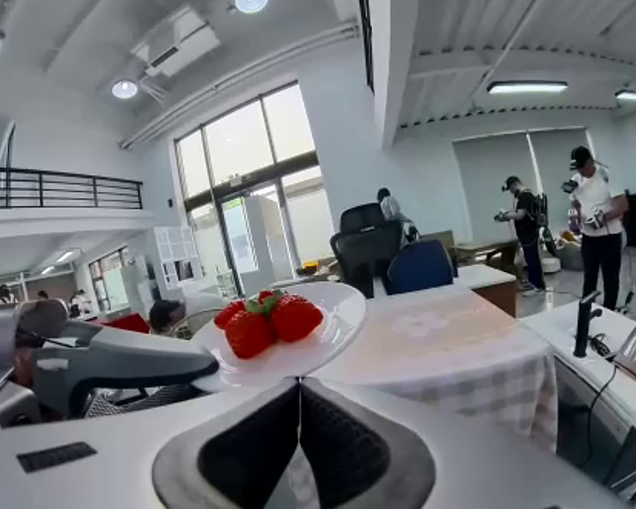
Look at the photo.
Compute the norm of the vector from the table at [449, 332] to the spot at [100, 128]. (Unit: m) Number only.
Answer:
7.15
Of the spot at [490, 137] and the table at [449, 332], which sits deeper in the scene?
Answer:
spot at [490, 137]
what depth is the spot at [122, 103] at
(Unit: m) Number only.
Answer:
4.11
